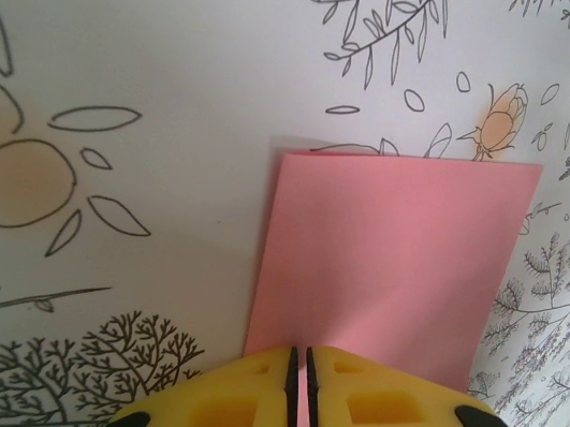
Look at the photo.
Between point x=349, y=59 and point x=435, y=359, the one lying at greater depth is point x=435, y=359.
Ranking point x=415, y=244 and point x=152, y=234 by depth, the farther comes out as point x=415, y=244.
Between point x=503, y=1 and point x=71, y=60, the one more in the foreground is point x=71, y=60.
